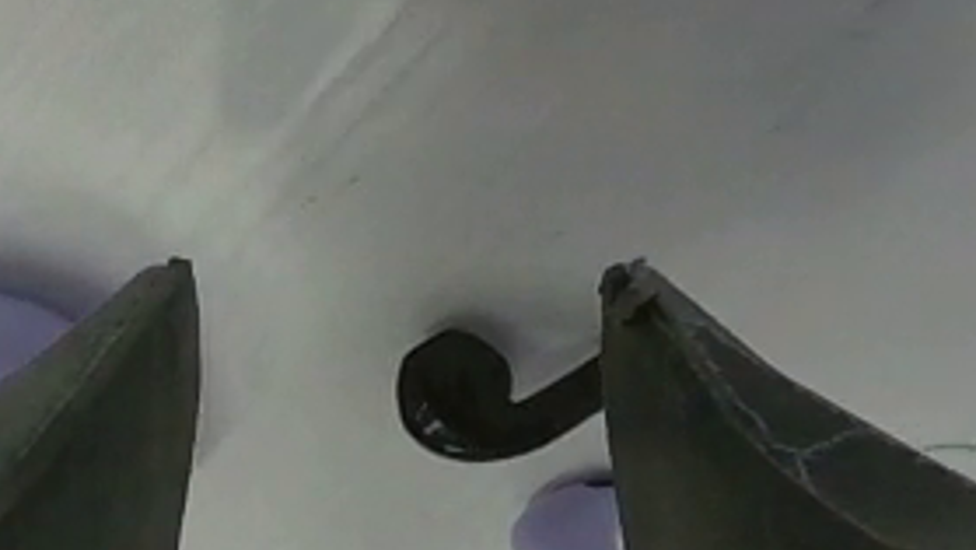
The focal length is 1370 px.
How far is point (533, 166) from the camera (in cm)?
16.3
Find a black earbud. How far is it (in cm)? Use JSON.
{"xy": [453, 387], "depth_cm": 17.6}
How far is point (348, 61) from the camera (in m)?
0.16
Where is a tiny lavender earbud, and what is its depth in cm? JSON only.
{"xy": [568, 527], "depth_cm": 19.1}
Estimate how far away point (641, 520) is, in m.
0.12
